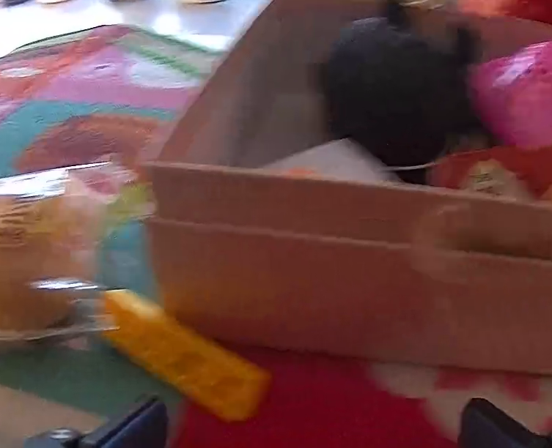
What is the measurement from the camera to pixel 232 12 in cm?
231.9

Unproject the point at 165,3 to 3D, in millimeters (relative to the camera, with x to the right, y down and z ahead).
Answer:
(-541, -1070, 2462)

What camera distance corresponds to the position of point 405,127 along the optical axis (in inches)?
8.74

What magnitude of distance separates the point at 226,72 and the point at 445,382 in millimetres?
145

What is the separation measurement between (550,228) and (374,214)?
4.7 centimetres

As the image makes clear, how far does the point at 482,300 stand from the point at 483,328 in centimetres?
1.2

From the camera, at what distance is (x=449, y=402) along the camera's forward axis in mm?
161

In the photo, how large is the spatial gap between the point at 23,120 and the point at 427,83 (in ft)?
0.80

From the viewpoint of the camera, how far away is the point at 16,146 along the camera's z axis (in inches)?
11.59

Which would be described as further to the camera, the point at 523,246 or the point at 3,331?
the point at 3,331

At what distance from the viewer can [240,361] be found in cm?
16.3

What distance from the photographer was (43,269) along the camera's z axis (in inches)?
7.02

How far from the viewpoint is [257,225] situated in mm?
149

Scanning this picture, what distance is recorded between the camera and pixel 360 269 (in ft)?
0.49

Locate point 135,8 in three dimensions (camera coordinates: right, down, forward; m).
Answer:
(-0.678, -1.043, 2.437)

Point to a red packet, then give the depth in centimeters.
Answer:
(517, 173), 19.3 centimeters

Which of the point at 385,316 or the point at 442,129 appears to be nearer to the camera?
the point at 385,316

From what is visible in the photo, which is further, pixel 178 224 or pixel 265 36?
pixel 265 36
